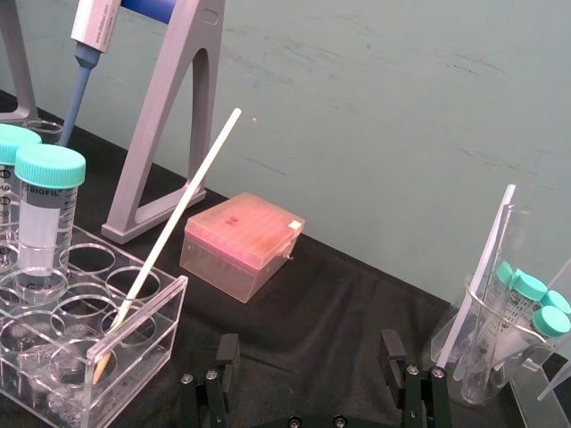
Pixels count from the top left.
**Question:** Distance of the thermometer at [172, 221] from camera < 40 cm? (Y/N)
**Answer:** Y

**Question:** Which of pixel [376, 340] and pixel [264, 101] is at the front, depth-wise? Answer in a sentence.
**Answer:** Pixel [376, 340] is in front.

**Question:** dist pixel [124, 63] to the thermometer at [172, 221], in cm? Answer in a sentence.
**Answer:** It comes to 78.8 cm.

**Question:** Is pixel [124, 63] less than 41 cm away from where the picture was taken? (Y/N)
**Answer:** N

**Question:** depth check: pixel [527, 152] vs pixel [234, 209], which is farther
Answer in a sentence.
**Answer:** Pixel [527, 152], it's more distant.

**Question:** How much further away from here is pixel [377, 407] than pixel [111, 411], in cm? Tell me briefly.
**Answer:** Around 7.0 cm, I think.

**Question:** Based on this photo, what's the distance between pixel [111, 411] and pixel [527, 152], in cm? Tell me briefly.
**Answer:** approx 70.5 cm

